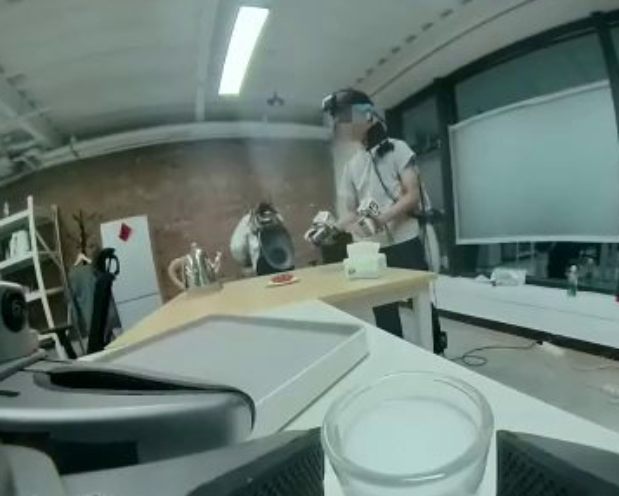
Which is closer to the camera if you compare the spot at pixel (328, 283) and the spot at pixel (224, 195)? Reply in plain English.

The spot at pixel (328, 283) is closest.

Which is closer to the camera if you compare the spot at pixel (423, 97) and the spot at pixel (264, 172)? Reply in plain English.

The spot at pixel (423, 97) is closest.

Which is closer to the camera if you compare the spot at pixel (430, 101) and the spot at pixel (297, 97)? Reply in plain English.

The spot at pixel (430, 101) is closest.

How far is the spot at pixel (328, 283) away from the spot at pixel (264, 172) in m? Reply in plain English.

Just about 3.24 m.

